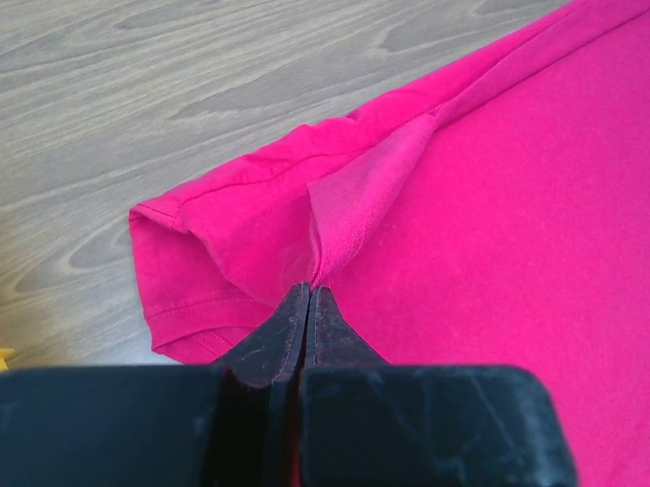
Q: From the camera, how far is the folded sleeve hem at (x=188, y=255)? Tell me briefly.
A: Estimated at 0.271 metres.
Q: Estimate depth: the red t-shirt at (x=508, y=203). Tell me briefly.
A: The camera is 0.323 metres from the red t-shirt at (x=508, y=203).
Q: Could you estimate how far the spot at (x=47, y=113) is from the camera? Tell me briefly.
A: Roughly 0.292 metres from the viewpoint.
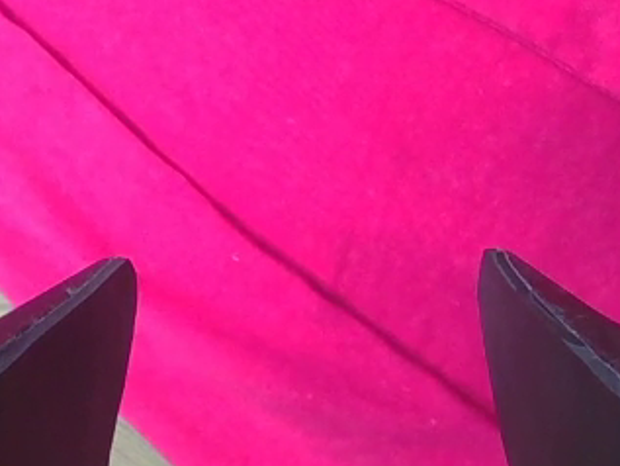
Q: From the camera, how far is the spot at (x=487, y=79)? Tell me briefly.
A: Estimated at 0.241 metres.
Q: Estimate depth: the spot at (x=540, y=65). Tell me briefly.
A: The camera is 0.234 metres from the spot at (x=540, y=65).
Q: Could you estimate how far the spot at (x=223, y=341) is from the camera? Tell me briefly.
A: Roughly 0.296 metres from the viewpoint.
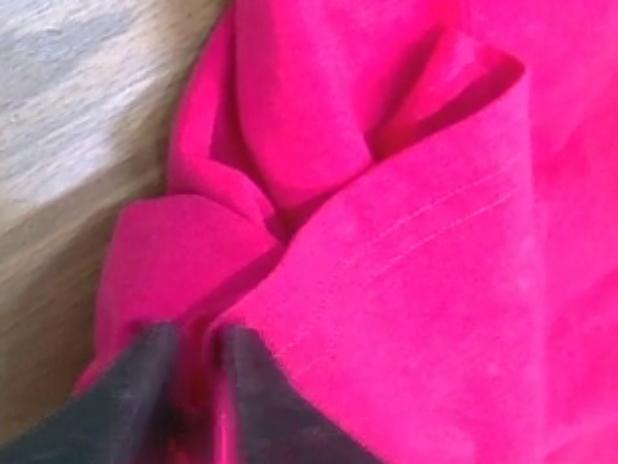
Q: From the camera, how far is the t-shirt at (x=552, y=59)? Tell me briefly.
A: Estimated at 0.232 metres.
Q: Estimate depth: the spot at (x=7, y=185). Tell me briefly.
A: The camera is 0.168 metres from the spot at (x=7, y=185).
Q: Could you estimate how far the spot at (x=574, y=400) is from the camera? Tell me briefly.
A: Roughly 0.266 metres from the viewpoint.
